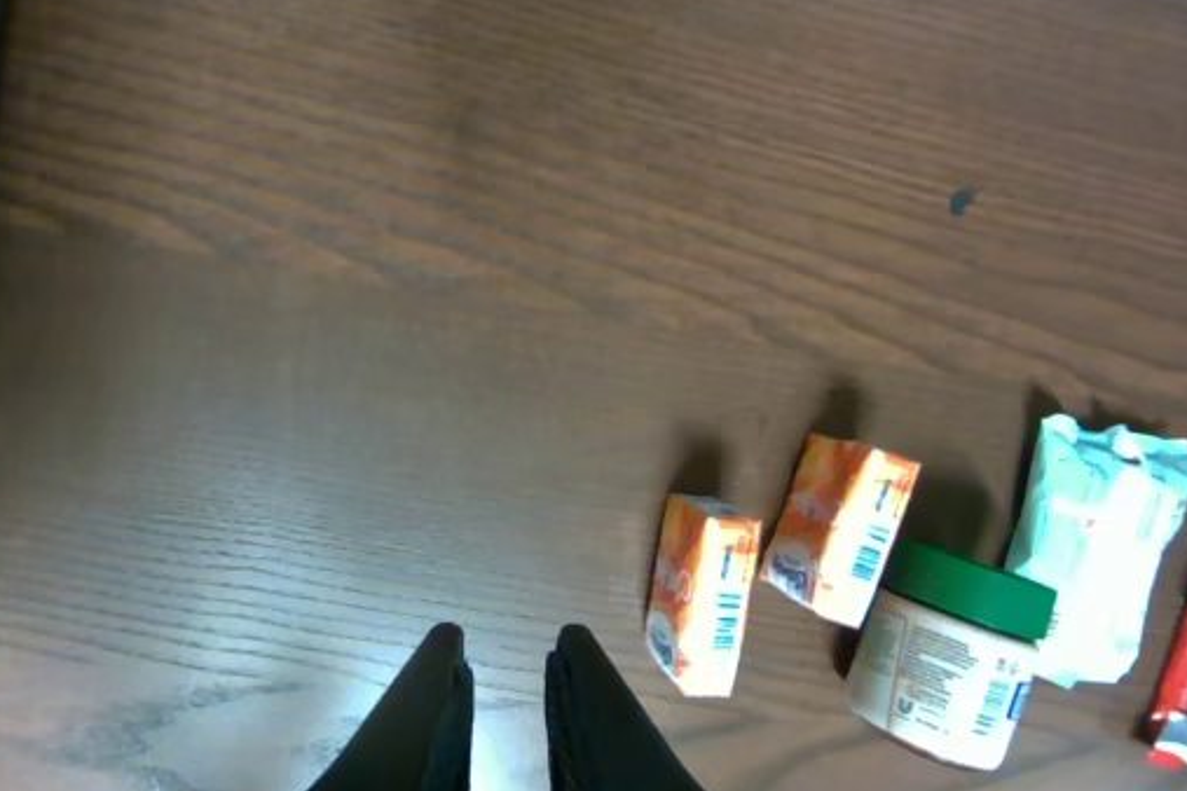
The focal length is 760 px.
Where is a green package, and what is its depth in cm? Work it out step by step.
Pixel: (1113, 476)
Edges: (1059, 683), (1124, 426)
Size in the image = sqrt((1124 - 1059)^2 + (683 - 426)^2) = 265 px
Actual size ≈ 13.3 cm
Depth = focal length * actual size / size in the image = 760 * 13.3 / 265 = 38.1 cm
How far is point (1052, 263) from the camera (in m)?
0.377
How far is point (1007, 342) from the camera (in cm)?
37.6
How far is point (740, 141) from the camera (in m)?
0.349
